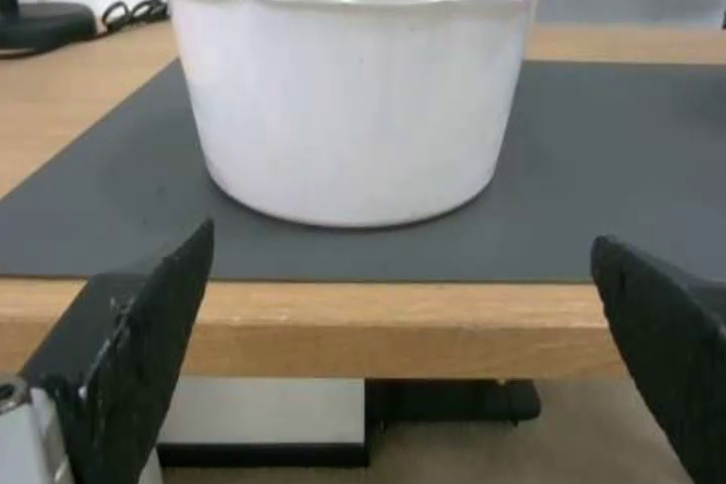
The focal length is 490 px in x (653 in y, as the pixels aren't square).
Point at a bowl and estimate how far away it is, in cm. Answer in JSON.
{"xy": [353, 89], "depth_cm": 23.0}
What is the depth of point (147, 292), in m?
0.095
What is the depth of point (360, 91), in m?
0.231
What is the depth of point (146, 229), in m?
0.271
